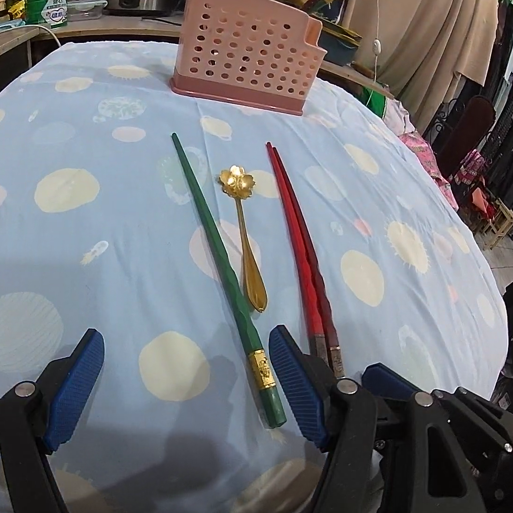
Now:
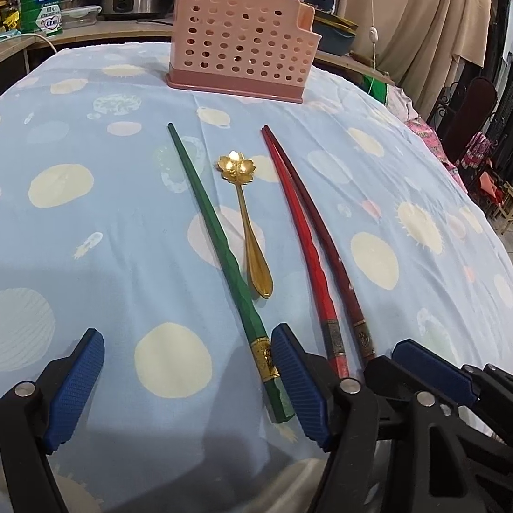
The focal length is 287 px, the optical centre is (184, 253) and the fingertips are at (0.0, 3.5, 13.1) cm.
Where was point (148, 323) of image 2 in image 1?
[152, 331]
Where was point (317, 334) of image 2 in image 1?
[305, 347]
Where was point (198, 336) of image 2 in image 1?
[197, 346]
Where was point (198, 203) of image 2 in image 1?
[200, 216]
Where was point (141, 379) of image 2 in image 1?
[145, 383]
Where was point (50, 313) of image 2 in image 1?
[58, 318]
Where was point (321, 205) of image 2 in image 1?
[315, 223]
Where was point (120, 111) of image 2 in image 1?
[124, 115]
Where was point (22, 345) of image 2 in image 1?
[30, 348]
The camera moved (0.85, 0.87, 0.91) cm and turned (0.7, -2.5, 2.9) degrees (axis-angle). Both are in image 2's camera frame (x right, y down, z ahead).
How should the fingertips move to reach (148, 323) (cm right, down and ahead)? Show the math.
In image 1: (152, 331)
Lens distortion: small
With the camera's turn undone = (152, 331) rotated by (-0.7, 2.5, -2.9) degrees = (169, 336)
Shift in x = 169 − 148 = 21 px
Pixels from centre = 169 − 184 = -15 px
Depth = (focal length × move right − pixels from centre × move ahead) / shift = (287 × 0.85 − (-15) × 0.91) / 21 = (243.95 − (-13.65)) / 21 = 257.6 / 21 = 12.3 cm
Right of the camera = (x − centre x) × depth / focal length = (148 − 184) × 12.3 / 287 = -1.5 cm
Down from the camera = (y − centre y) × depth / focal length = (323 − 253) × 12.3 / 287 = 3.0 cm
Offset = (right, down, depth) − fingertips = (-1.5, 3.0, 12.3) − (0.0, 3.5, 13.1) = (-1.5, -0.5, -0.8) cm
Between the fingers? yes
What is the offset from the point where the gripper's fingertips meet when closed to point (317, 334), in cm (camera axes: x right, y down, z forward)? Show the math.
In image 1: (305, 347)
Lens distortion: significant, but it mostly cancels in the depth
With the camera's turn undone = (305, 347) rotated by (-0.7, 2.5, -2.9) degrees = (325, 346)
Shift in y = 346 − 334 = 12 px
Pixels from centre = 346 − 253 = 93 px
Depth = (focal length × move down − pixels from centre × move ahead) / shift = (287 × 0.87 − 93 × 0.91) / 12 = (249.69 − 84.63) / 12 = 165.06 / 12 = 13.8 cm
Right of the camera ≈ 7.1 cm
Down from the camera ≈ 4.4 cm
Offset = (right, down, depth) − fingertips = (7.1, 4.4, 13.8) − (0.0, 3.5, 13.1) = (7.1, 0.9, 0.7) cm
Between the fingers? no
